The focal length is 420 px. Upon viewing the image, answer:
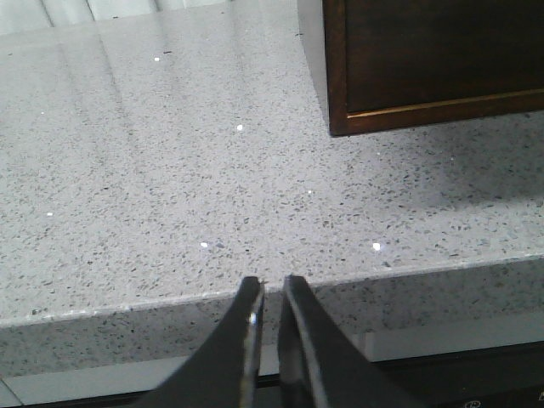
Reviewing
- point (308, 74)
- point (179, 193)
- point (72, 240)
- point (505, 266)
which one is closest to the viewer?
point (505, 266)

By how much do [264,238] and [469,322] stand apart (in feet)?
0.350

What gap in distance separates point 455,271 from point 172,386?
153 mm

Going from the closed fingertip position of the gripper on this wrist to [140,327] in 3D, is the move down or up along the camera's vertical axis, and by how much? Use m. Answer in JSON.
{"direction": "down", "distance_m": 0.033}

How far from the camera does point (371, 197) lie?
9.06 inches

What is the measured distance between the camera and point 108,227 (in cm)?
24.2

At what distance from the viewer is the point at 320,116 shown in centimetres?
31.7

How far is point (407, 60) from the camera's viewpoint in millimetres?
255

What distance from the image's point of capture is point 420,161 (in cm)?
25.0

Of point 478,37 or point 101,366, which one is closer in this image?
point 101,366

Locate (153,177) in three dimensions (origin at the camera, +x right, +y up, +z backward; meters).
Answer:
(-0.079, 0.007, -0.279)

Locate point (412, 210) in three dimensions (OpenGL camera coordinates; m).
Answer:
(0.072, -0.012, -0.217)

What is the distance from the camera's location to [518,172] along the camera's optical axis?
0.230 meters

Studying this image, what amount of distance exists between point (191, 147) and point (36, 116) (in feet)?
0.624

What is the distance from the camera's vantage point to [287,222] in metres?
0.224

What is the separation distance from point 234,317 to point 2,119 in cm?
41.3

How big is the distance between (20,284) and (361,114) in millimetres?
218

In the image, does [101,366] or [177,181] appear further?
[177,181]

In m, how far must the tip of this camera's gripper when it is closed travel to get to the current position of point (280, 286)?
0.075

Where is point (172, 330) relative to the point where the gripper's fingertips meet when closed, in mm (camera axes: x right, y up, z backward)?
(-47, -35, -84)

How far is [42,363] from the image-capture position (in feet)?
0.689

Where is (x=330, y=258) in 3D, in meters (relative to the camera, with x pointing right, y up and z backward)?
(0.027, -0.034, -0.198)

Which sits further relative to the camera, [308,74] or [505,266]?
[308,74]

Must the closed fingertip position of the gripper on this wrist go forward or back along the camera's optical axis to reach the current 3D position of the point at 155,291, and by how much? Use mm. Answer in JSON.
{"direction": "forward", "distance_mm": 81}

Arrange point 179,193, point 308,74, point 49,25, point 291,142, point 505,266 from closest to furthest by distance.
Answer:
1. point 505,266
2. point 179,193
3. point 291,142
4. point 308,74
5. point 49,25

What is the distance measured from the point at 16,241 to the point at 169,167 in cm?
9.9

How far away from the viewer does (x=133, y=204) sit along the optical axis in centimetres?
25.6
